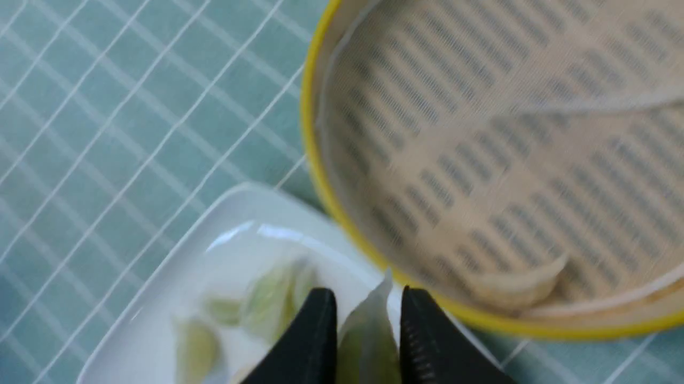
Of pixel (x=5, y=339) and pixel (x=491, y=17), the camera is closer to pixel (x=491, y=17).
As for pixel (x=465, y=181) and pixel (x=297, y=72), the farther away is pixel (x=297, y=72).
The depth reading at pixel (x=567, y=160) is 28.7 cm.
